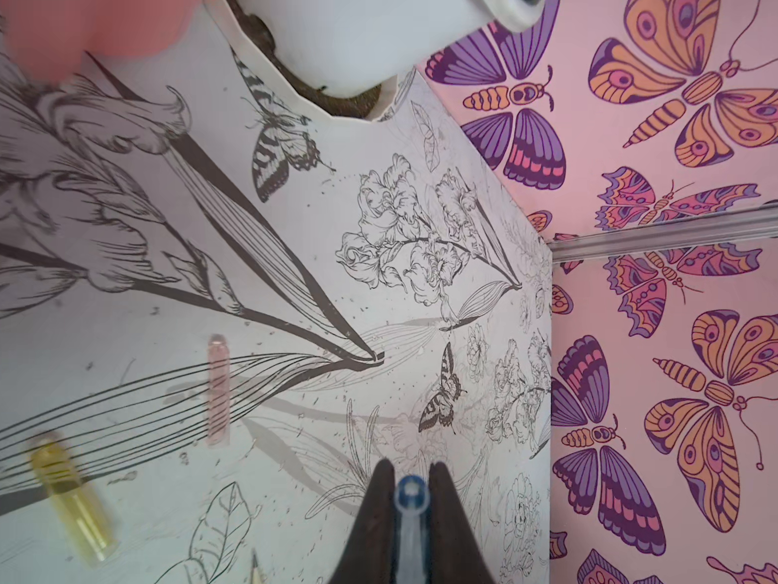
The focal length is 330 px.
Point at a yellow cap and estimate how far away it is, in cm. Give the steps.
Position in the image: (70, 499)
Edge pixels: (40, 437), (106, 558)
Apparent size = √((106 - 40)² + (558 - 437)²) = 138 px
Real size ≈ 5.5 cm
Distance from the camera = focal length · real size / apparent size = 330 · 5.5 / 138 = 13.2 cm
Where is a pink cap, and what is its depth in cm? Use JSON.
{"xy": [218, 396], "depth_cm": 17.7}
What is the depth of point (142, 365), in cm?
15.4
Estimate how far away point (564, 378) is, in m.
0.659
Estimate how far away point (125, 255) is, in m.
0.152
